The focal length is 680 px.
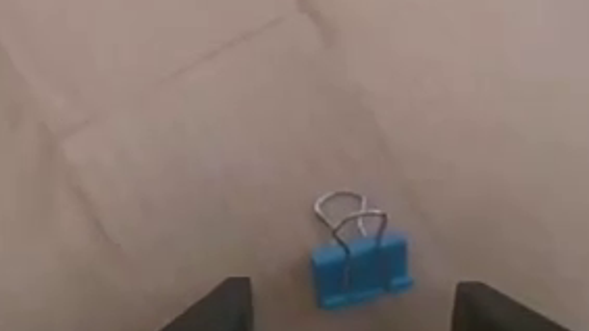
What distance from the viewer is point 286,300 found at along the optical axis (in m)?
0.108

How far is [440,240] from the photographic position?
0.112 meters

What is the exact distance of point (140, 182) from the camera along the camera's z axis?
0.353ft

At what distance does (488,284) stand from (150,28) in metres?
0.070

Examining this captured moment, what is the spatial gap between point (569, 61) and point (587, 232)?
1.18 inches

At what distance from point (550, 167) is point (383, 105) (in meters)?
0.031

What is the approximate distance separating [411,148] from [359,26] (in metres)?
0.022

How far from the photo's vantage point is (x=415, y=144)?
0.374 feet

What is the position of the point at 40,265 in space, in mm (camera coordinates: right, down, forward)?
(-40, 16, 104)

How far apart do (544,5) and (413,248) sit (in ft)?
0.161

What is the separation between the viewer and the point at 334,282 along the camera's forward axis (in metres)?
0.109

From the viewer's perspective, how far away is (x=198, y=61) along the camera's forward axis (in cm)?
11.2

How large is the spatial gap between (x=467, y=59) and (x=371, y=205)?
30 mm

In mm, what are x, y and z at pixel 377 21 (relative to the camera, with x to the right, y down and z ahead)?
(14, -24, 116)

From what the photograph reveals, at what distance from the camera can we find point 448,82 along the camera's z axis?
11.6cm

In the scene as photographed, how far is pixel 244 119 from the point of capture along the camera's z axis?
0.111 meters

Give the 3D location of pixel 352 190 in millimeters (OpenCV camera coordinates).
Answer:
(10, 4, 112)

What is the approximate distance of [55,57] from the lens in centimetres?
10.9
